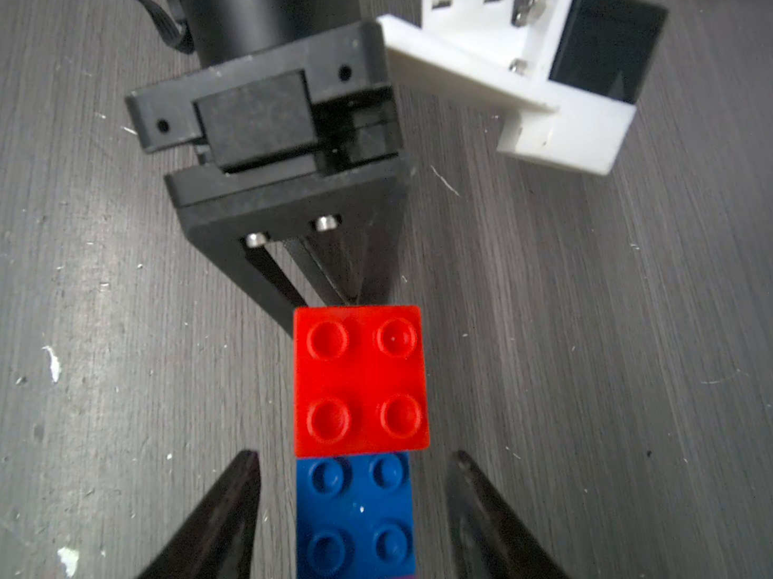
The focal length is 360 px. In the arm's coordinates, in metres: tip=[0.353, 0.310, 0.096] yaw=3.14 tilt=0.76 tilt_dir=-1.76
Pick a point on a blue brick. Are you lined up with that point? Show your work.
Blue brick: pixel (353, 492)
Going straight down, the gripper lands at: (367, 467)
Gap right in the image ≈ -0.004 m
Gap up in the image ≈ -0.005 m
Image right, in the arm's axes = (cos(yaw), sin(yaw)) = (cos(3.14), sin(3.14)) = (-1.000, 0.002)
Image up, in the arm's axes = (-sin(yaw), cos(yaw)) = (-0.002, -1.000)
Move = gap right * image right + gap up * image up = -0.004 * (-1.000, 0.002) + (-0.005) * (-0.002, -1.000) = (0.004, 0.005) m
New position = tip + move = (0.353, 0.310) + (0.004, 0.005) = (0.357, 0.315) m
Length of the move = sqrt(0.004^2 + 0.005^2) = 0.006 m
Lined up (within 0.02 m)? 0.006 < 0.02, so yes
